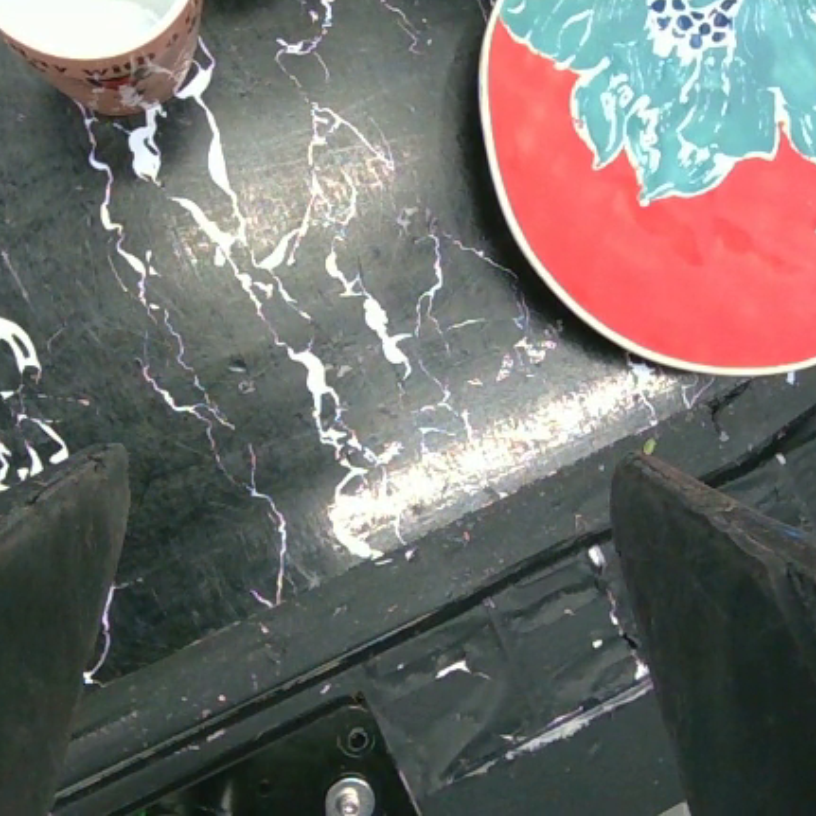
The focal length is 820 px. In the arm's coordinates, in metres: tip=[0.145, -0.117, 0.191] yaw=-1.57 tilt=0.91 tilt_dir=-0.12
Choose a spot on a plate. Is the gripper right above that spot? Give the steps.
Plate: pixel (720, 76)
Spot straight below the gripper: (299, 423)
Gap right in the picture: about 0.177 m
Gap up in the picture: about 0.149 m
Picture right, in the arm's axes = (cos(yaw), sin(yaw)) = (cos(-1.57), sin(-1.57)) = (0.001, -1.000)
Picture up, in the arm's axes = (-sin(yaw), cos(yaw)) = (1.000, 0.001)
Move = gap right * picture right + gap up * picture up = 0.177 * (0.001, -1.000) + 0.149 * (1.000, 0.001) = (0.149, -0.177) m
Goal = tip + move = (0.145, -0.117) + (0.149, -0.177) = (0.294, -0.294) m
Distance to move = sqrt(0.149^2 + (-0.177)^2) = 0.231 m
Lined up (within 0.02 m)? 0.231 >= 0.02, so no
